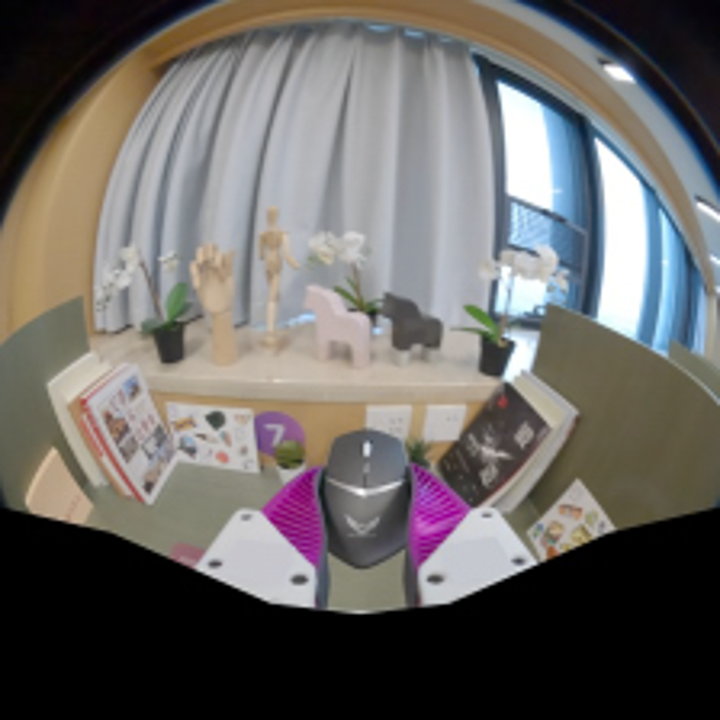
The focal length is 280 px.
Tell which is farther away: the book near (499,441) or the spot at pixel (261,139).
the spot at pixel (261,139)

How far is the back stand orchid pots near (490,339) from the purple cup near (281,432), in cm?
48.1 centimeters

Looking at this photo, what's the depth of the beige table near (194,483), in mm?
480 millimeters

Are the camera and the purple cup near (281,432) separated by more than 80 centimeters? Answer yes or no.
no

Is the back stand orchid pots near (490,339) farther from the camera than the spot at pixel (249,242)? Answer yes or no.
no

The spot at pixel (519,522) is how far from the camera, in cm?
42.6 centimeters

